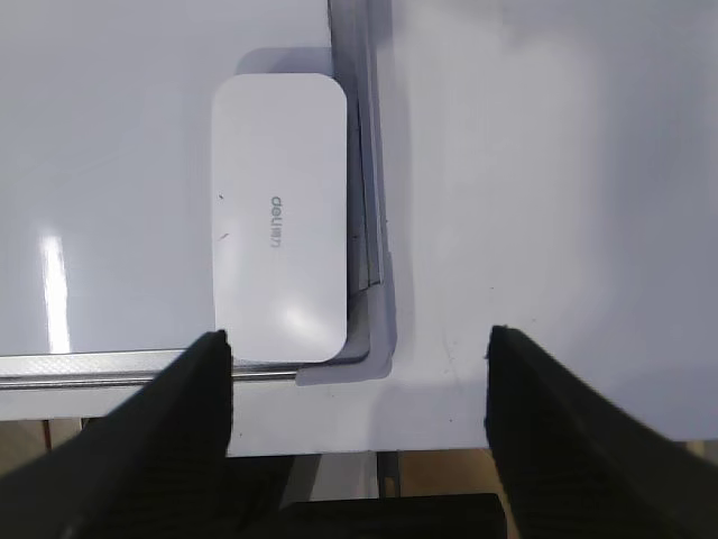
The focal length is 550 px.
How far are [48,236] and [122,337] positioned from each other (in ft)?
0.212

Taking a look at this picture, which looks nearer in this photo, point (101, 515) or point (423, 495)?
point (101, 515)

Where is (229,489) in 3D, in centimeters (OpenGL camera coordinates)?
(-7.4, -13.4, -31.0)

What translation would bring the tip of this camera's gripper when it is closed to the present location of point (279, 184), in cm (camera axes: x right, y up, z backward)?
(-3.5, 5.4, -12.4)

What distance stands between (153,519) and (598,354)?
25.8cm

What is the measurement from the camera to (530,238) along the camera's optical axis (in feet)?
0.928

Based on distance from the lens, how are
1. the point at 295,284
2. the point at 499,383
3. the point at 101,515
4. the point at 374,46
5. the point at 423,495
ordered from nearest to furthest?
the point at 101,515 < the point at 499,383 < the point at 295,284 < the point at 374,46 < the point at 423,495

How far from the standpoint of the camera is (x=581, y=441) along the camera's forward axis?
7.7 centimetres

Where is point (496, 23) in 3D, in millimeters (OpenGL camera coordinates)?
(67, 112, -275)

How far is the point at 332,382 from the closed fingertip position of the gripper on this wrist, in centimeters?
16.1

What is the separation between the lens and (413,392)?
293 mm

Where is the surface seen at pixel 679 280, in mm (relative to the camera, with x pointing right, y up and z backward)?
(160, -16, -280)

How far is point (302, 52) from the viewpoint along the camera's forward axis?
27.1 cm

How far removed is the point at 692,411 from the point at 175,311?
0.890 feet

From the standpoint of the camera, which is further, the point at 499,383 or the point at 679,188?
the point at 679,188

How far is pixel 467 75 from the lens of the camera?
27.8cm

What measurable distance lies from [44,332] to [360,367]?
167mm

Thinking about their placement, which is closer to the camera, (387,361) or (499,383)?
(499,383)

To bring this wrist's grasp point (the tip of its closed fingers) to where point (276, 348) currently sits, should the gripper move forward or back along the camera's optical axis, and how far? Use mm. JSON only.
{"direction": "forward", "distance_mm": 134}

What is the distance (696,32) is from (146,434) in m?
0.303

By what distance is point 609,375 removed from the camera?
0.286 metres

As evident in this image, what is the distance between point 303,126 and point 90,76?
12.0 centimetres

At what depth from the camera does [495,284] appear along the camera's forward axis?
0.286 meters

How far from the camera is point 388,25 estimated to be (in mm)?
278

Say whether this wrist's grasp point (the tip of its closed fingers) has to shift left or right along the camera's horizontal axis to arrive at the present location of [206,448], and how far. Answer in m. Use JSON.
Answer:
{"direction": "left", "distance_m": 0.027}

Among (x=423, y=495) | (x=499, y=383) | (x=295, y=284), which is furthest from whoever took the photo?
(x=423, y=495)

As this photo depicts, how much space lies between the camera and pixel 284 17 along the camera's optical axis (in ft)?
0.887
